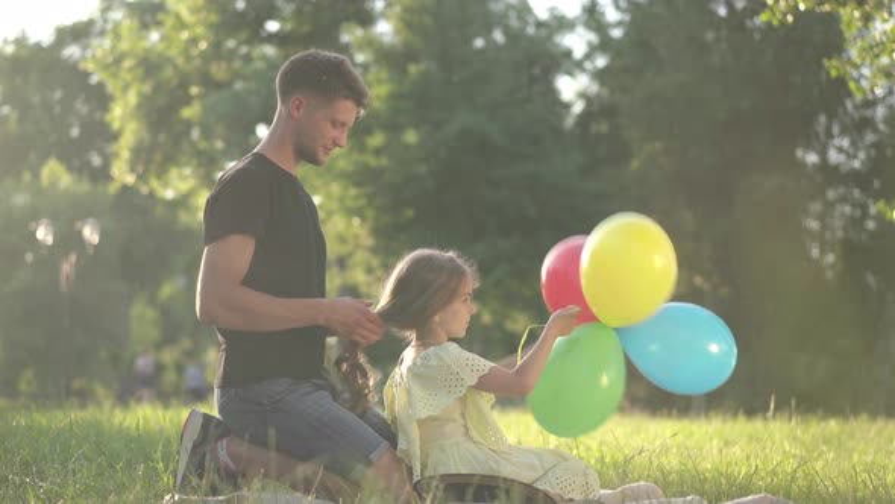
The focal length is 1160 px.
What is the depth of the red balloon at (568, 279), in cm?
496.9
